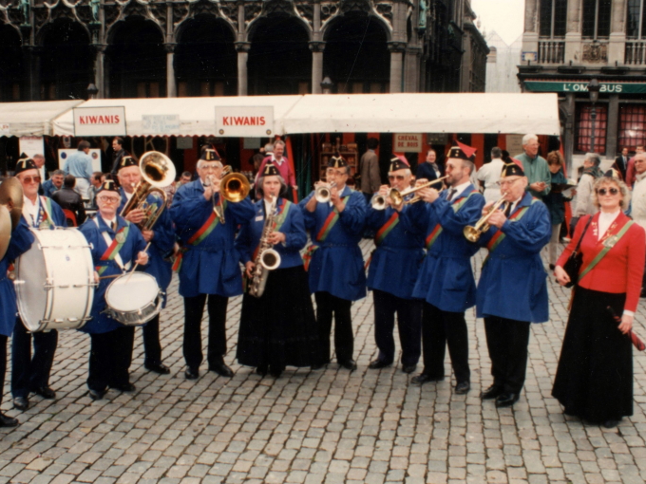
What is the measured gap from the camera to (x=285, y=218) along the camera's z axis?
257 inches

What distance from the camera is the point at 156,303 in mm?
6047

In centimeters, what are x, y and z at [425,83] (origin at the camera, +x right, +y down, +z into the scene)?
(372, -577, 2808)

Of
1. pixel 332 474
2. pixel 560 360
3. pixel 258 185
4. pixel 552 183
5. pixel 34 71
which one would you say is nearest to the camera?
pixel 332 474

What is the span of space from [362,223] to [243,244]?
1061mm

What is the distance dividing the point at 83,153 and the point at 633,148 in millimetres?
19878

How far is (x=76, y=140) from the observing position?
20162mm

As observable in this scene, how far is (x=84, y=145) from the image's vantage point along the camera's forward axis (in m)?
14.6

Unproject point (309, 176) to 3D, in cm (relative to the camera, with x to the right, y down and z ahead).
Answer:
(-32, -151, 1776)

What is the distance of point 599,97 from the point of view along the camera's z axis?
2722 centimetres

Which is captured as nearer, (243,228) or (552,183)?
(243,228)

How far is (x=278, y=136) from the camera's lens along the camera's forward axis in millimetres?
16352

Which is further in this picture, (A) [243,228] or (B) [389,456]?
(A) [243,228]

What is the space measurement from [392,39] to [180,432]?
19.4 meters

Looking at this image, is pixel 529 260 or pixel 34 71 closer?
pixel 529 260

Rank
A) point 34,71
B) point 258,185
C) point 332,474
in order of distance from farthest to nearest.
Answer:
point 34,71 → point 258,185 → point 332,474

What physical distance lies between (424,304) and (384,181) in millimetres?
12515

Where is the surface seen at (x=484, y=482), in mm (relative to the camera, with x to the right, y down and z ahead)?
(975, 1459, 4676)

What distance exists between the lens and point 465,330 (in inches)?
247

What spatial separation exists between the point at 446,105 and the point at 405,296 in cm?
977

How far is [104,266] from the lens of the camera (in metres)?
5.97

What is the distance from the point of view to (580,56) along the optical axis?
26663mm

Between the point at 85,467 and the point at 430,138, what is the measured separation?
1351cm
